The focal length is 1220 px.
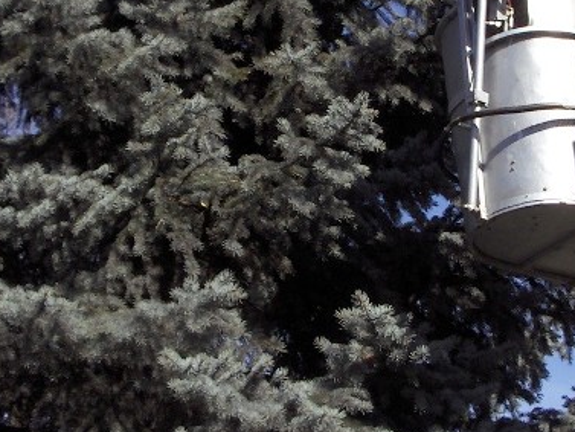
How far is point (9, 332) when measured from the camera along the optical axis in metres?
6.53

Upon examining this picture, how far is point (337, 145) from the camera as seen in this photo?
22.8ft

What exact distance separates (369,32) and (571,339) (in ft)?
8.88

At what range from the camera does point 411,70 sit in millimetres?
7985

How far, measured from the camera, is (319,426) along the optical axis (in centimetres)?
611

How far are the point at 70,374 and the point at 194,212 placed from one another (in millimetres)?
1217

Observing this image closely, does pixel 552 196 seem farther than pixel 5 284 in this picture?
No

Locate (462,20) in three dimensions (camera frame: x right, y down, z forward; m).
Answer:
(0.87, -0.97, 5.95)

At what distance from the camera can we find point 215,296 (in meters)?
6.36

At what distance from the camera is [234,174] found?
7398mm

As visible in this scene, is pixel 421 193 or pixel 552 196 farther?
pixel 421 193

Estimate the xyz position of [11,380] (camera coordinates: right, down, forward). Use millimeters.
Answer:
(-1544, 923, 7090)

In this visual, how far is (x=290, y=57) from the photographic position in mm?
7364

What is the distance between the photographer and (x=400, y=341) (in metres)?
6.53

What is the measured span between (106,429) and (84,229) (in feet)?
3.83

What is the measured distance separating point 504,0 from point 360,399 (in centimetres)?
216

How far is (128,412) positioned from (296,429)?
137 cm

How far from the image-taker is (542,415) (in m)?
7.76

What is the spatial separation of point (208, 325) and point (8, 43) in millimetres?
2259

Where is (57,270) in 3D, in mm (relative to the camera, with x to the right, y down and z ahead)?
(-1355, 321, 7397)
